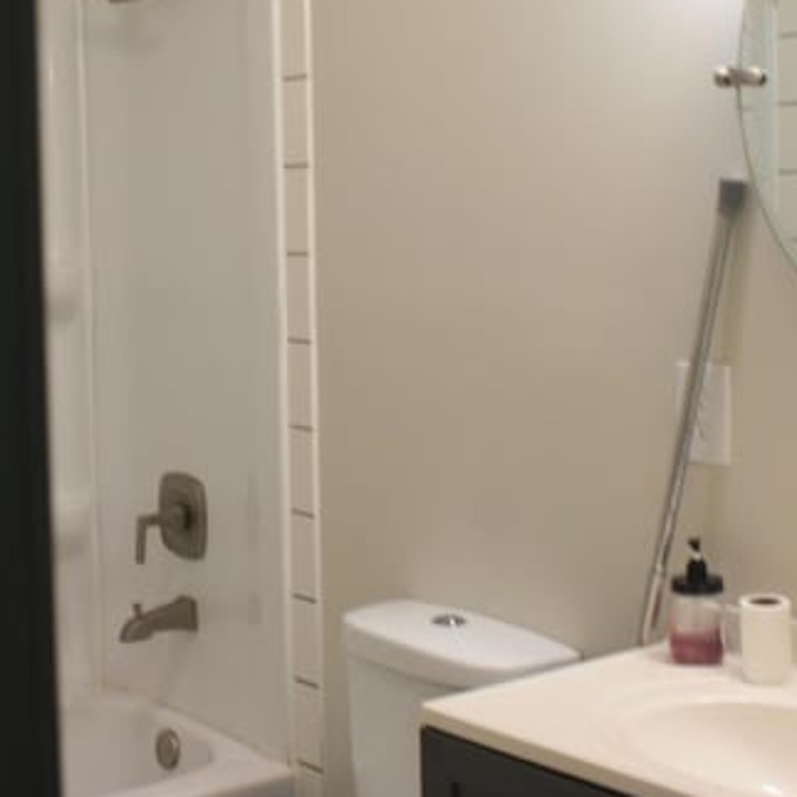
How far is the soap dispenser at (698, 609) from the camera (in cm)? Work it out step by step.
Edges: (695, 537), (695, 666)
Actual span ≈ 15.4 cm
Apparent span = 666 − 537 = 129 px
Focal length ≈ 1490 px
Depth = focal length × actual span / apparent span = 1490 × 15.4 / 129 = 177.9 cm
